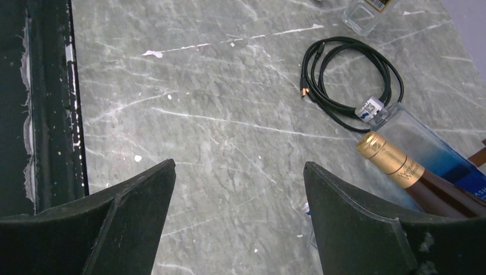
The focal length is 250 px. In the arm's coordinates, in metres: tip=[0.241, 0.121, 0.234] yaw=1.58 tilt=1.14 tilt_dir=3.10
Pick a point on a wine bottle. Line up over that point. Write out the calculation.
Wine bottle: at (442, 199)
Where the gripper would land: (228, 189)
Gap right in the image ≈ 0.206 m
Gap up in the image ≈ -0.017 m
Image right, in the arm's axes = (cos(yaw), sin(yaw)) = (cos(1.58), sin(1.58)) = (-0.009, 1.000)
Image up, in the arm's axes = (-sin(yaw), cos(yaw)) = (-1.000, -0.009)
Move = gap right × image right + gap up × image up = 0.206 × (-0.009, 1.000) + (-0.017) × (-1.000, -0.009) = (0.015, 0.206) m
New position = tip + move = (0.241, 0.121) + (0.015, 0.206) = (0.256, 0.327) m
Distance to move = √(0.015² + 0.206²) = 0.207 m
Already lined up (within 0.02 m)? 0.207 ≥ 0.02, so no
